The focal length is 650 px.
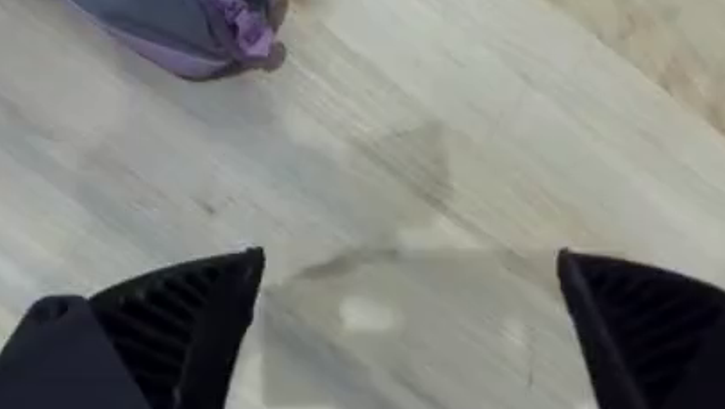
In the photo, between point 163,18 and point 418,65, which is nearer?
point 163,18

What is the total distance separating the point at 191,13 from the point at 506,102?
6.90 inches

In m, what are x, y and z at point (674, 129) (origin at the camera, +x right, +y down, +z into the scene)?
(0.182, -0.044, 0.372)

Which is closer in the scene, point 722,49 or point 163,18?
point 163,18

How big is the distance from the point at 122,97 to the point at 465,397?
0.829 feet

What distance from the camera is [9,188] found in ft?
1.20

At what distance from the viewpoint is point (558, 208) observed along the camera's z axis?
368mm

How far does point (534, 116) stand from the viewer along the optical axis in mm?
371

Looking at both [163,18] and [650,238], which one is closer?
[163,18]

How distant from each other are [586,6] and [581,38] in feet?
0.06

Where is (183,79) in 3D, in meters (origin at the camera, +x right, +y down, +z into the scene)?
(-0.099, -0.069, 0.370)

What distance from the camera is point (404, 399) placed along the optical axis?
0.36 metres

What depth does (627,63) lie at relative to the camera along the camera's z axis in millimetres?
373

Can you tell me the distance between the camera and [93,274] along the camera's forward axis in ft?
1.20

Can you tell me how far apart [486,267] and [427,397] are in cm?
8.0

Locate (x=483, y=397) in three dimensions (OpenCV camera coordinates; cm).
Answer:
(6.8, 10.8, 36.2)

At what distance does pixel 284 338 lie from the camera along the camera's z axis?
36.4 centimetres

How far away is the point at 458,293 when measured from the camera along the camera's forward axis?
0.36 metres

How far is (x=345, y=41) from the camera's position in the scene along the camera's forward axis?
1.220 ft

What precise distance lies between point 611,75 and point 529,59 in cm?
4.9

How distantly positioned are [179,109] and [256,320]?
0.12 meters
